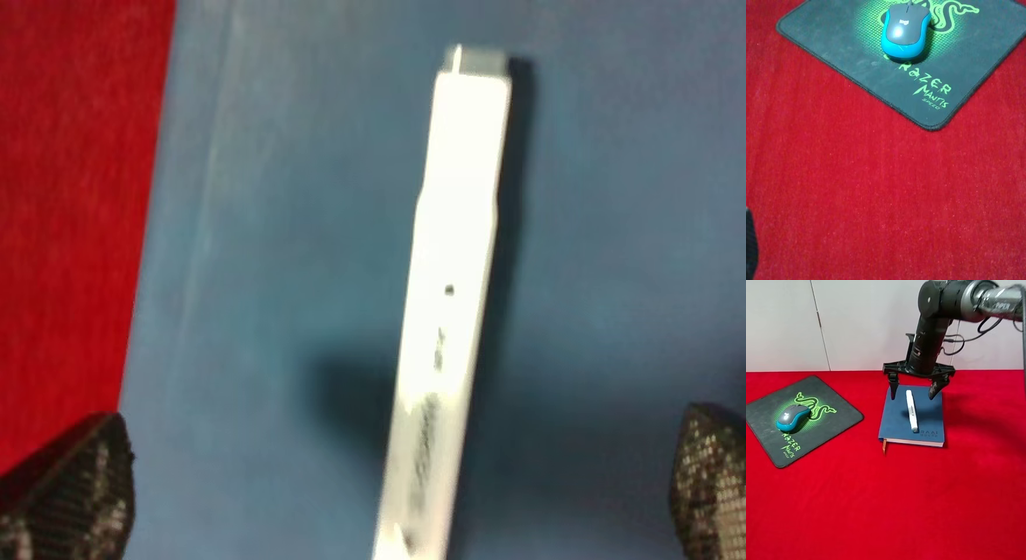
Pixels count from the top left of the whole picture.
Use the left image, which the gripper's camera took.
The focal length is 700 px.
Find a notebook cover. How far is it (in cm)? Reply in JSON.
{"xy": [280, 233], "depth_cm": 15.8}
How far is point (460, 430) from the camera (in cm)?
15.2
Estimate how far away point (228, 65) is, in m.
0.150
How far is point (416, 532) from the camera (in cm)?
15.9
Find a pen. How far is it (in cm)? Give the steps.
Position in the image: (454, 304)
Edge pixels: (406, 301), (483, 310)
Size in pixels = √((483 − 406)² + (310 − 301)²) = 78 px
Actual size ≈ 1.6 cm
Depth = focal length × actual size ÷ size in pixels = 700 × 1.6 ÷ 78 = 14.4 cm
